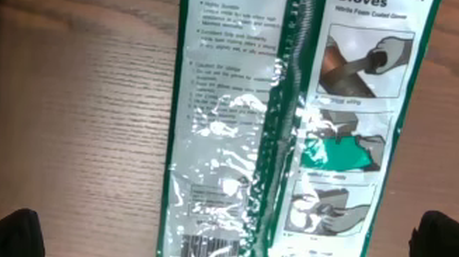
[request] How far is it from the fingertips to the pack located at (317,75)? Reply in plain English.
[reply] 16.5 cm.
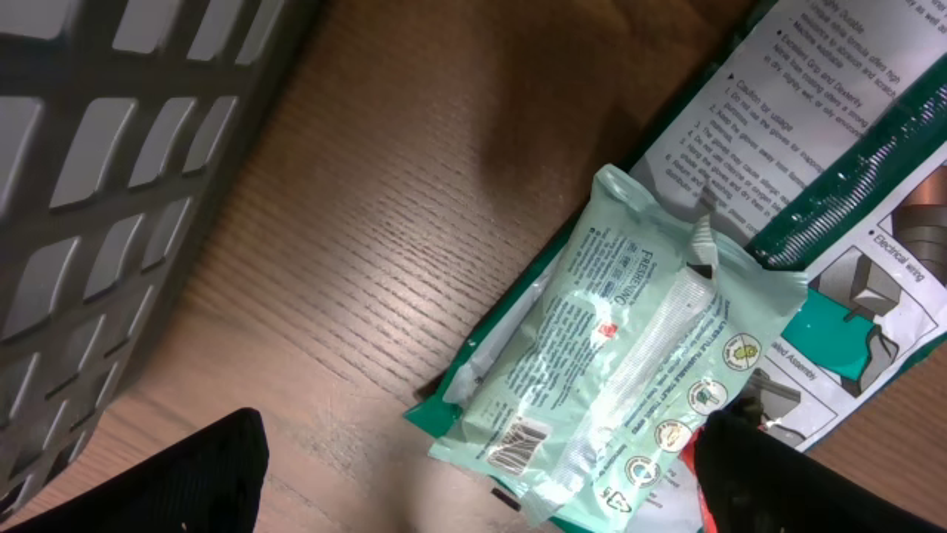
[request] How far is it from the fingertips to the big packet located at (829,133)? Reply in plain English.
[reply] 15.5 cm.
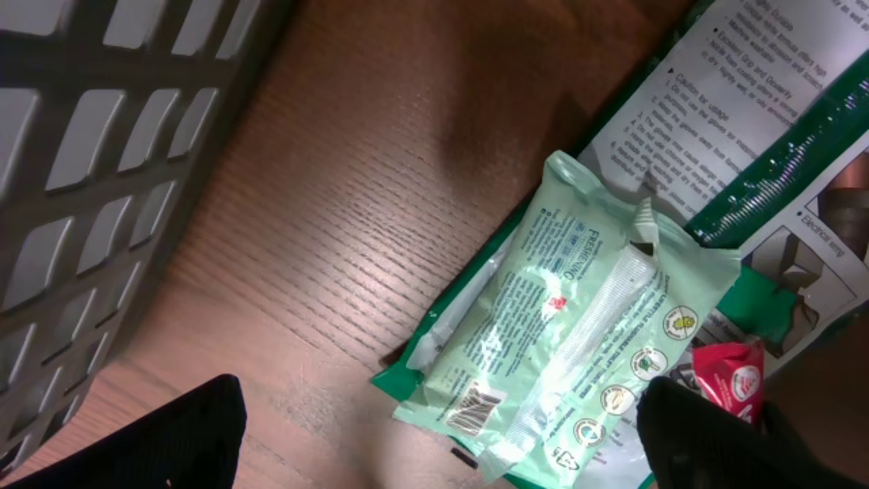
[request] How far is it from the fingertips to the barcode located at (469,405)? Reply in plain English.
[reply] 9.0 cm.
